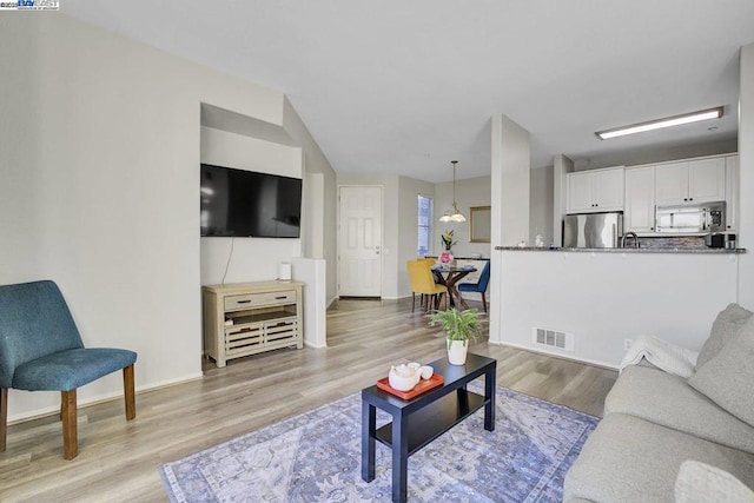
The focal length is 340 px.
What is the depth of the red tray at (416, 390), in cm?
164.6
